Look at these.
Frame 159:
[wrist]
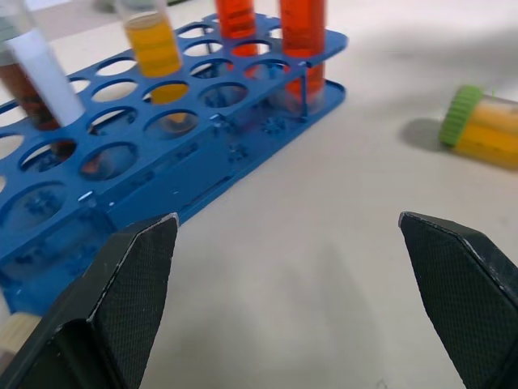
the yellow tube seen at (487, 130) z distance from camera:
178mm.
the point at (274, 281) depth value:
147mm.
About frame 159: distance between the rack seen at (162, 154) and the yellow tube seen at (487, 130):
176mm.
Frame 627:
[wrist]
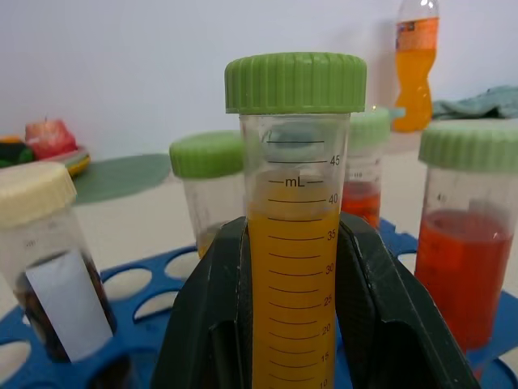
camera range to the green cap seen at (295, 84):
68mm.
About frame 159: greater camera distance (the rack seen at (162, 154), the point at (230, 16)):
The point at (230, 16).
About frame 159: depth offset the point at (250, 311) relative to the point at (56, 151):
-33mm.
